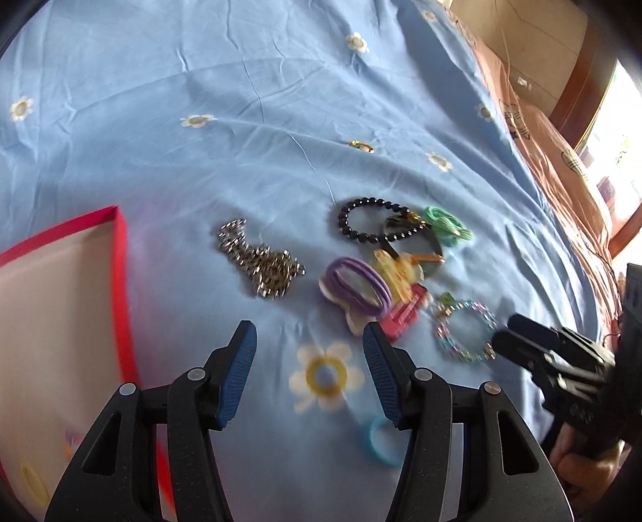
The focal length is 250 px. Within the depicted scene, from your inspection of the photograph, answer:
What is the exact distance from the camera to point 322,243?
192 mm

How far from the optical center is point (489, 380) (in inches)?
5.63

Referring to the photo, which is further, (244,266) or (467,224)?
(467,224)

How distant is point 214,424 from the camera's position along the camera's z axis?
0.06 m

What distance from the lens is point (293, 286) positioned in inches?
6.72

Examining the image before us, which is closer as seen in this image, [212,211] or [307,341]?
[307,341]

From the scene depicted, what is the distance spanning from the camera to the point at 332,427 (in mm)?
121

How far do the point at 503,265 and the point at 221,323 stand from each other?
11.21 inches

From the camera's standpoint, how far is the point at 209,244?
0.18m

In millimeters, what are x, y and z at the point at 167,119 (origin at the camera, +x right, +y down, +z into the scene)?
(-183, -187, 242)

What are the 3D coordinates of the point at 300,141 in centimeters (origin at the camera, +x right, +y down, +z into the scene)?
(-1.0, -13.1, 24.0)

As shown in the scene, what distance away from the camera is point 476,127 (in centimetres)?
39.0

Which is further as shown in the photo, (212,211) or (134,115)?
(134,115)

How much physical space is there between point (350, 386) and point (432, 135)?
1.511 ft

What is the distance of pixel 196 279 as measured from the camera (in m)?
0.16

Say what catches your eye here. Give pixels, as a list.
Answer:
- small blue hair tie (381, 440)
- black bead bracelet (371, 221)
- red box (60, 313)
- silver chain (261, 263)
- pink blanket (562, 161)
- purple hair tie (359, 285)

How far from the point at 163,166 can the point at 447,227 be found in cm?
27.8

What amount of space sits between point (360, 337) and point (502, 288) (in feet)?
0.55
